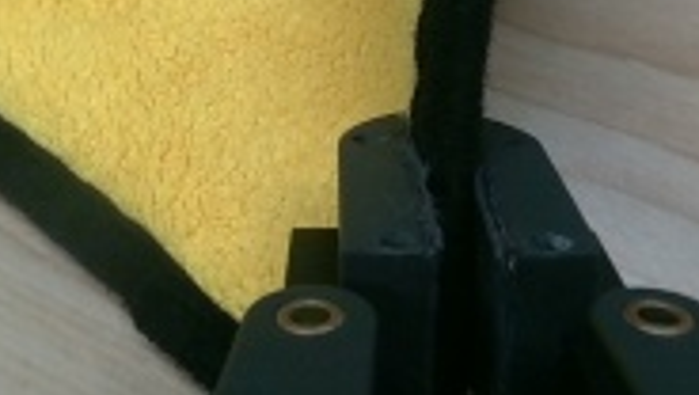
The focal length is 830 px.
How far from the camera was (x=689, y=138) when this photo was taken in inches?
4.72

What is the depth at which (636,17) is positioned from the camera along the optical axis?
0.420 ft

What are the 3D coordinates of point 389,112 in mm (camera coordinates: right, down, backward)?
(5, -12, -111)

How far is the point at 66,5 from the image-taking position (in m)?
0.134

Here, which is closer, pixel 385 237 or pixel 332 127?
pixel 385 237

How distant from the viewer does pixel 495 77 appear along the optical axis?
0.128 metres

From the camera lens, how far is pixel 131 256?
0.354ft

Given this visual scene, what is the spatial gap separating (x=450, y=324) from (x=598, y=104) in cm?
5.3

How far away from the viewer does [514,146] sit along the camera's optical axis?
9.2 centimetres

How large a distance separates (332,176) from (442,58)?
0.077 feet

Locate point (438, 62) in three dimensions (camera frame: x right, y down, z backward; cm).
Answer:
(1.0, -1.5, -9.3)

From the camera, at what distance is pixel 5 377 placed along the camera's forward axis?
0.394 feet

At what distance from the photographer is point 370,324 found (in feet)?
0.228

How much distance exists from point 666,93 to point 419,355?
0.068m

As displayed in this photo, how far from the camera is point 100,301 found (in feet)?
0.388

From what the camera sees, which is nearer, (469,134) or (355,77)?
(469,134)

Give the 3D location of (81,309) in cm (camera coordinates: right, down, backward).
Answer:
(-3.9, 1.6, -12.2)

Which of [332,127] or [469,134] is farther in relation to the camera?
[332,127]

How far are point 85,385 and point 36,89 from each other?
45 mm
